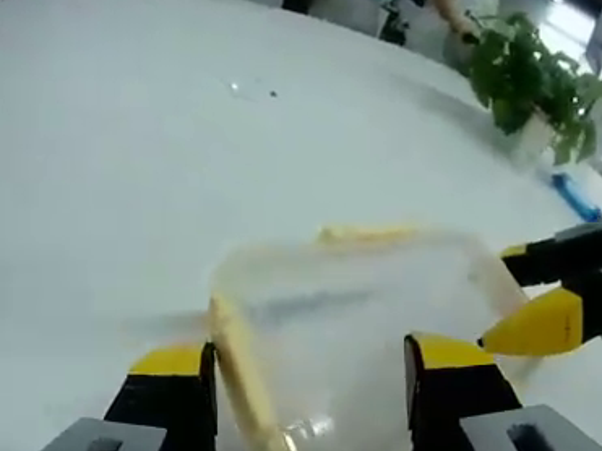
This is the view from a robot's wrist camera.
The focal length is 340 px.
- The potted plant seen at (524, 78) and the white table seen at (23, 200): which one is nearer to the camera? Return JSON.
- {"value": "white table"}
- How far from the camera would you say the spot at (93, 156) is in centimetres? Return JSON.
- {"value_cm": 22.9}
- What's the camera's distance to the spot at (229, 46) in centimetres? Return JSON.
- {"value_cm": 48.6}
